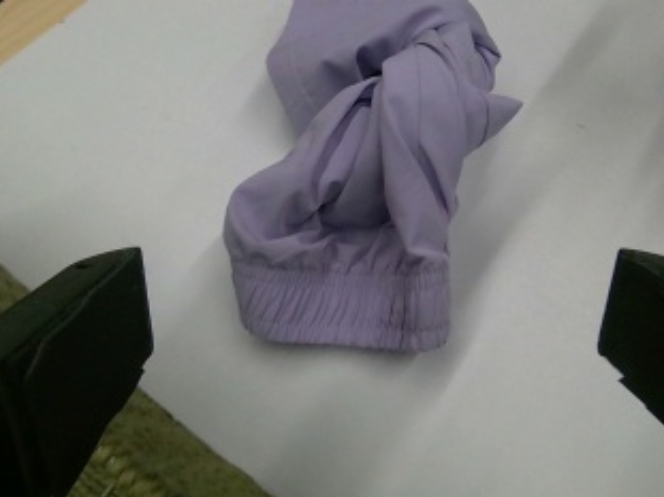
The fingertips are 5 inches off the table.
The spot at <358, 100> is 3 inches above the table.
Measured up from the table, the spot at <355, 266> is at 1 inch.
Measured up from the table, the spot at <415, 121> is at 4 inches.
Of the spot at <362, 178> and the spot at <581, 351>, the spot at <581, 351> is lower.
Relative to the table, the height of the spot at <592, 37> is 0 inches.
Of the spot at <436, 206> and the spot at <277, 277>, the spot at <277, 277> is lower.
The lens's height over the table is 9 inches.
